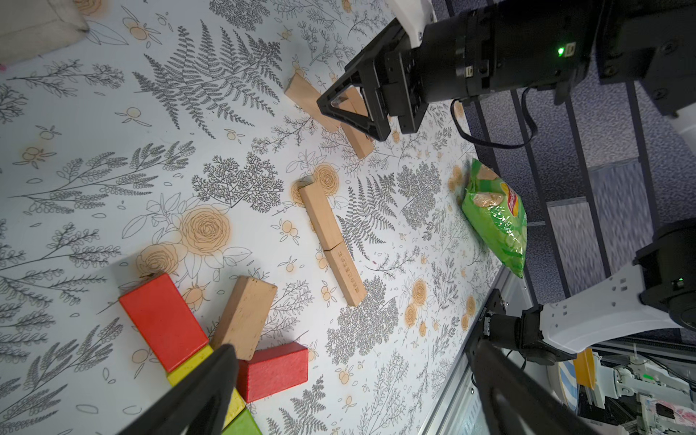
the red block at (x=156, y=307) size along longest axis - 5.9 centimeters.
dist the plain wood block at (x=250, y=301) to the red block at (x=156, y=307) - 6.4 centimeters.
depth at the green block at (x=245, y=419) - 19.5 centimeters.
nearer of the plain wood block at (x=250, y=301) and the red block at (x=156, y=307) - The red block.
